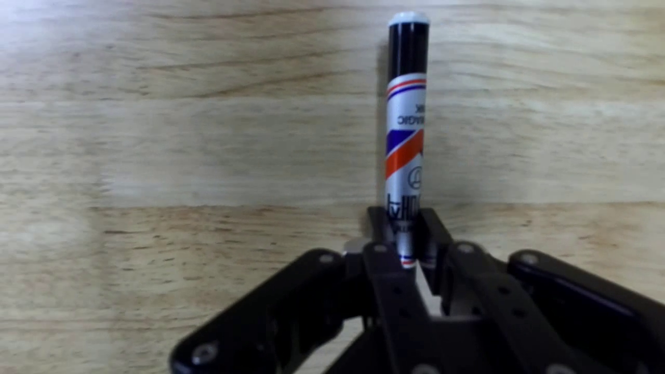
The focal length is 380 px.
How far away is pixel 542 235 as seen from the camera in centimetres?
17.7

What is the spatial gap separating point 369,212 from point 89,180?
0.440 feet

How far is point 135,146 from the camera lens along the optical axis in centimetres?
18.0

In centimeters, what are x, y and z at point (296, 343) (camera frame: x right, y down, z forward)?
(-1.0, 4.3, 10.5)

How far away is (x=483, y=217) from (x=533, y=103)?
0.06 m

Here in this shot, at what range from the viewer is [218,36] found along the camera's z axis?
17.1 centimetres

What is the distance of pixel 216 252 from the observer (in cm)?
18.4

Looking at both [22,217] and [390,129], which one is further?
[22,217]

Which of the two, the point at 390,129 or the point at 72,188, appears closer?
the point at 390,129

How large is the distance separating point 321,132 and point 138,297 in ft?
0.40

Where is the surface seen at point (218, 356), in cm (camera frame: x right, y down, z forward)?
(-2.5, 3.6, 8.2)

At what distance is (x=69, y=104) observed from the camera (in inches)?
7.01

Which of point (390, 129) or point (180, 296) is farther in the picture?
point (180, 296)

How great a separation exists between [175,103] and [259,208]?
0.203 feet

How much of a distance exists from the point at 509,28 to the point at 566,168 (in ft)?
0.22

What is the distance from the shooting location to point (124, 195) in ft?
0.60

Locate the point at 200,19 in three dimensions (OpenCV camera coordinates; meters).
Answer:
(-0.060, -0.076, 0.171)

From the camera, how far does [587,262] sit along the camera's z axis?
17.8cm

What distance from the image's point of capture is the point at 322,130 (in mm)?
175

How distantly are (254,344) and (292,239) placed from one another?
9.6 cm

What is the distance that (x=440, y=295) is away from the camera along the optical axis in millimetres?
134
